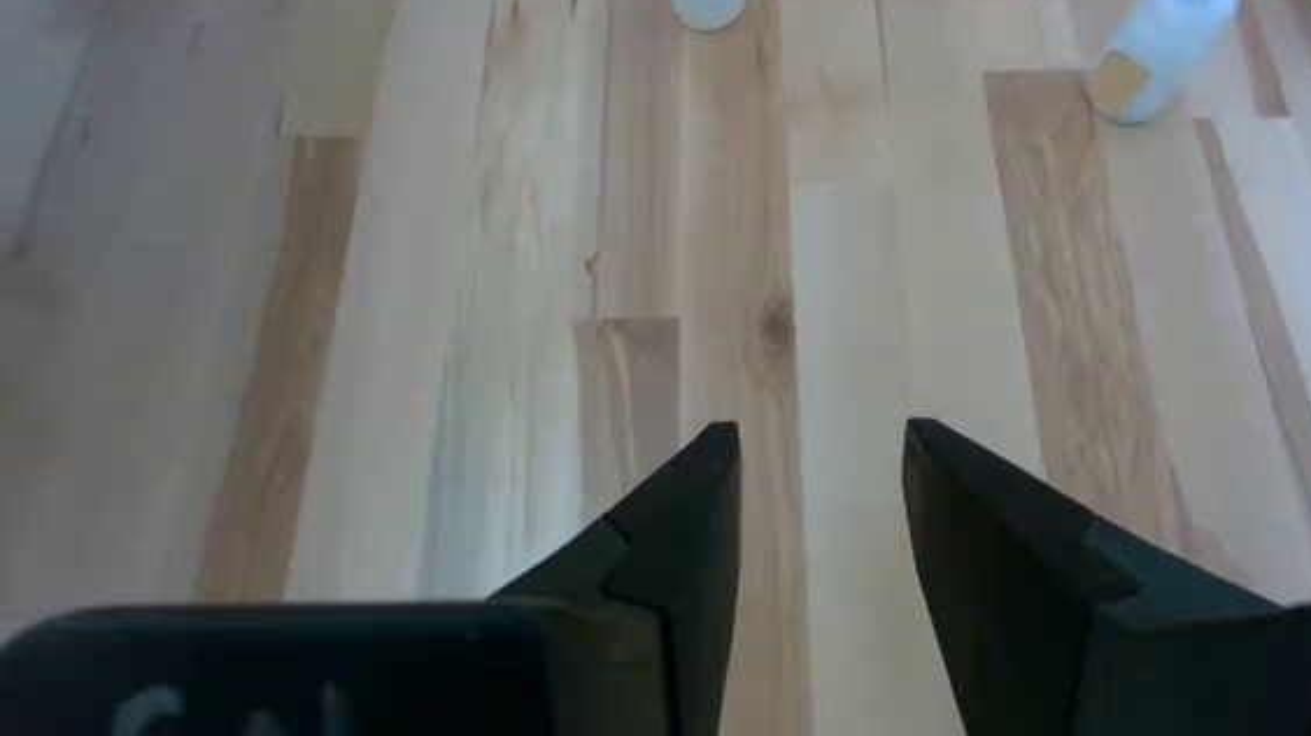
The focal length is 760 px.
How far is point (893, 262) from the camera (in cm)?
29.9
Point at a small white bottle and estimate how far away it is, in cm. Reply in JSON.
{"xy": [1172, 29], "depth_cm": 27.8}
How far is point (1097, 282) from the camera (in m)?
0.299
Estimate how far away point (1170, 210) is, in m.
0.311
